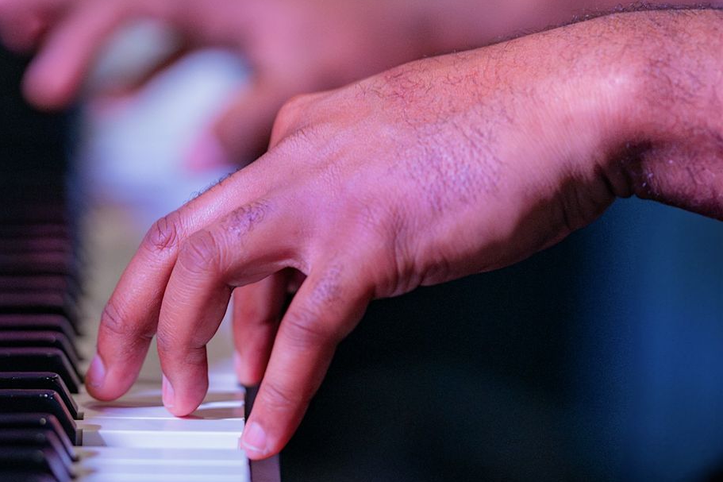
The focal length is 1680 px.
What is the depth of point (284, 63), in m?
0.787
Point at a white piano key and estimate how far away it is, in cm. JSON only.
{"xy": [163, 433], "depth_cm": 53.1}
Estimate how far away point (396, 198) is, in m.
0.512
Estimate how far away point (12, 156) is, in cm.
68.6
